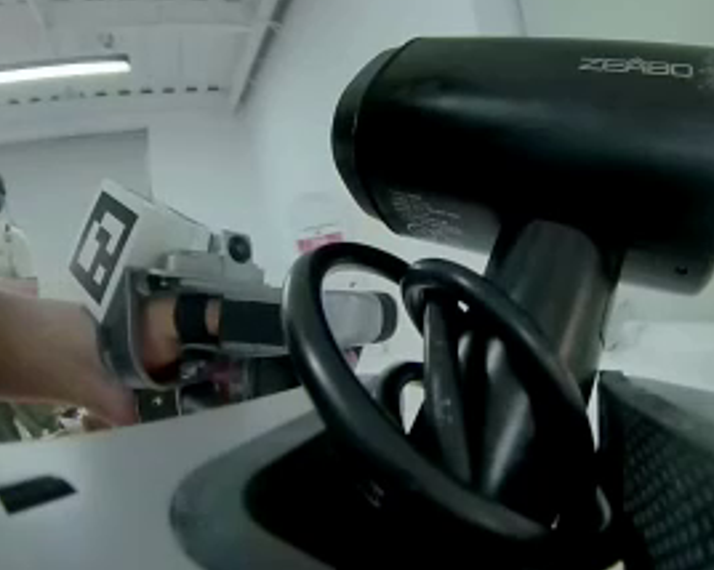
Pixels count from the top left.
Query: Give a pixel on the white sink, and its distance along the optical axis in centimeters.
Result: This image doesn't seem to have a white sink in it.
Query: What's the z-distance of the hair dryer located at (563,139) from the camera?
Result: Roughly 8.4 cm
